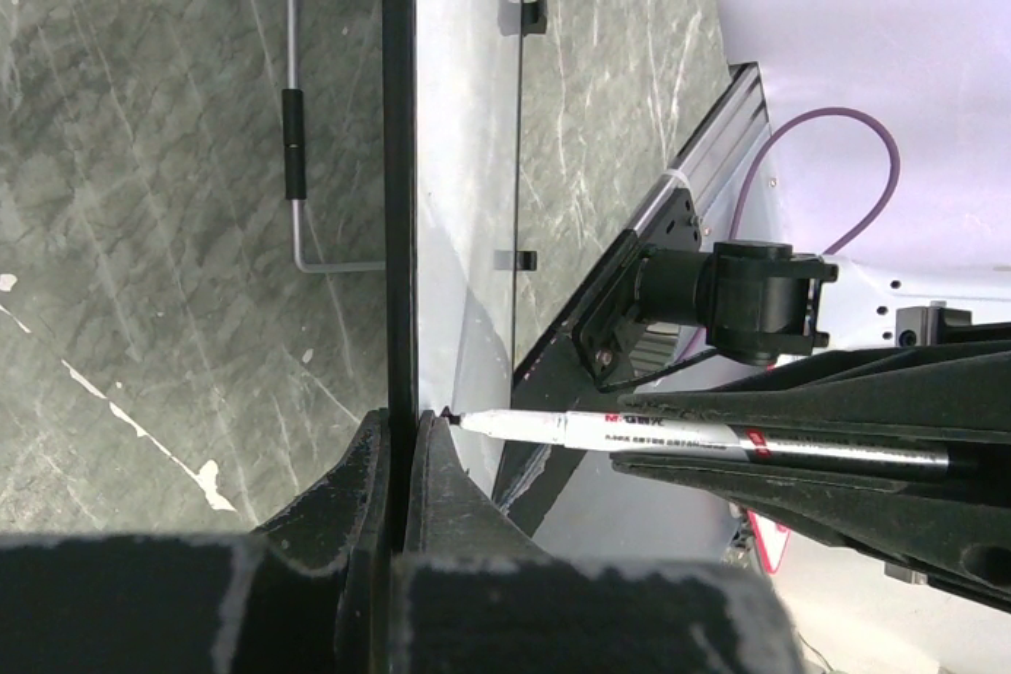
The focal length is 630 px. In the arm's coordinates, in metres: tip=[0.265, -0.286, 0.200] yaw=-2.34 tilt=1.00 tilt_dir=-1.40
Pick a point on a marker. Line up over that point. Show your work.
Marker: pixel (867, 455)
Where the gripper would land: (148, 347)
Error right in the image ≈ 0.077 m
Error up in the image ≈ -0.005 m
Image right, in the arm's axes = (cos(yaw), sin(yaw)) = (cos(-2.34), sin(-2.34)) = (-0.696, -0.718)
Image up, in the arm's axes = (-sin(yaw), cos(yaw)) = (0.718, -0.696)
Move = error right · image right + error up · image up = 0.077 · (-0.696, -0.718) + (-0.005) · (0.718, -0.696) = (-0.057, -0.052) m
Goal = tip + move = (0.265, -0.286) + (-0.057, -0.052) = (0.208, -0.338) m
Distance to move = √((-0.057)² + (-0.052)²) = 0.077 m
Lined up before the move (within 0.02 m)? 0.077 ≥ 0.02, so no
